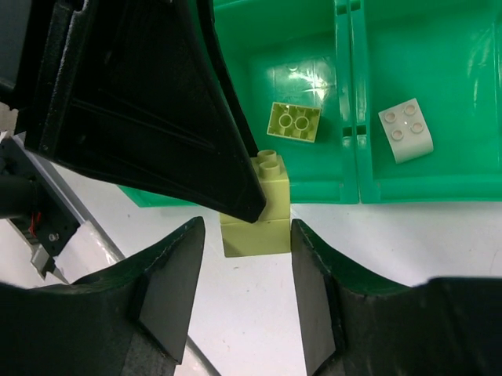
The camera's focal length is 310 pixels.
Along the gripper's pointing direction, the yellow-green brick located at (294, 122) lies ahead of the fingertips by 15.1 cm.
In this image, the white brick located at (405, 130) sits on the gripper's right.
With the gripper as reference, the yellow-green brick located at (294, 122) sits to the right.
